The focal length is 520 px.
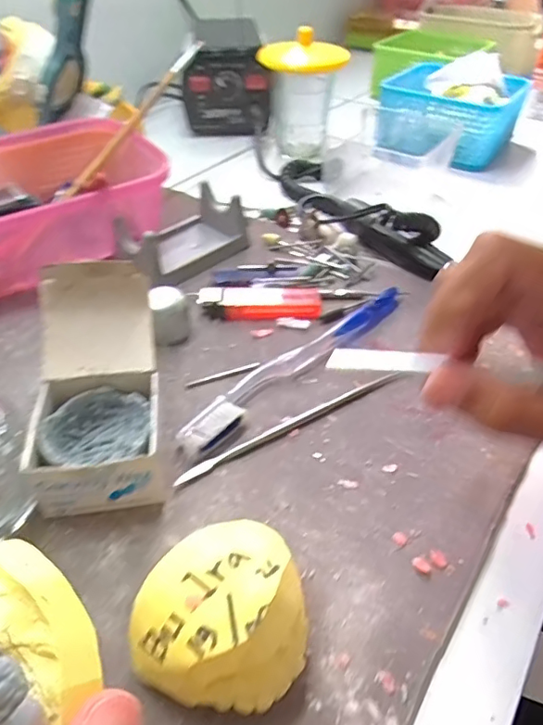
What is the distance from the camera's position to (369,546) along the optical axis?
0.756ft

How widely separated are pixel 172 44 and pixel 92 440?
0.611 m

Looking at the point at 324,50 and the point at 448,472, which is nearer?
the point at 448,472

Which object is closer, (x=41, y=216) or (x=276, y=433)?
(x=276, y=433)

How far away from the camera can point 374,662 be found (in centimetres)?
19.6

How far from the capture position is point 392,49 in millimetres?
676

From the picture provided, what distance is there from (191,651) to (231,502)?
8.1 cm

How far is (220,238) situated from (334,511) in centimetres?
24.9

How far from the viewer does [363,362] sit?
0.209 m

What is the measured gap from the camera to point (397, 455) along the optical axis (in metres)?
0.268

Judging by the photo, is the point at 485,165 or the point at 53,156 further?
the point at 485,165

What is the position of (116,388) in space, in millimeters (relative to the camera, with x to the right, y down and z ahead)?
(-77, 13, 261)

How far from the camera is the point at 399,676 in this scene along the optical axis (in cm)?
19.2

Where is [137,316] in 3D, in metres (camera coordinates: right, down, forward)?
(-0.068, -0.023, 0.267)

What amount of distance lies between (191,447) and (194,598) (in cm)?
8.8

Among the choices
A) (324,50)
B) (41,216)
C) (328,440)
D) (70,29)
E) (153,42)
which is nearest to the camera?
(328,440)

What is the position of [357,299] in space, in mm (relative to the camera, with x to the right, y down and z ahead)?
(60, -44, 365)

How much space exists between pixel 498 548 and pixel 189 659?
14.1 centimetres

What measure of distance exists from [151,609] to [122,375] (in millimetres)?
113

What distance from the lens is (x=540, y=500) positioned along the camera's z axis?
0.809ft

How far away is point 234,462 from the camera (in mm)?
260

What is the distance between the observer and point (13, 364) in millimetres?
311

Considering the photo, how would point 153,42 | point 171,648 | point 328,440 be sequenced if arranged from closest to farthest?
point 171,648
point 328,440
point 153,42
